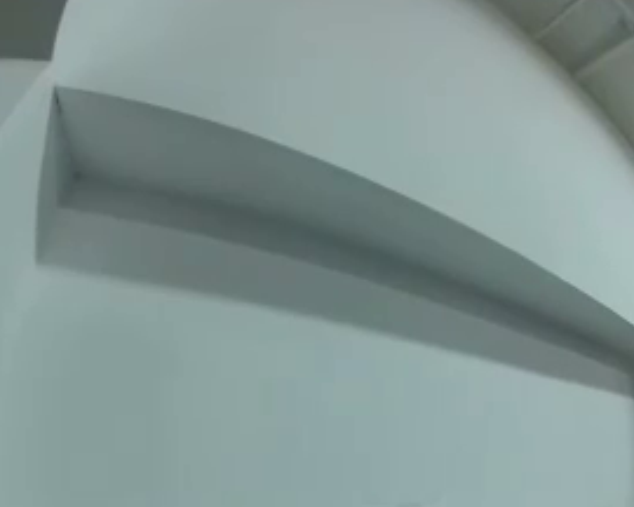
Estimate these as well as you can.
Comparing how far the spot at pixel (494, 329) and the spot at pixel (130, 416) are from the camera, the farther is the spot at pixel (494, 329).
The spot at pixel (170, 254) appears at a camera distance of 501 millimetres.
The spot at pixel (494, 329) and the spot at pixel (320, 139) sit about 520 millimetres from each other.
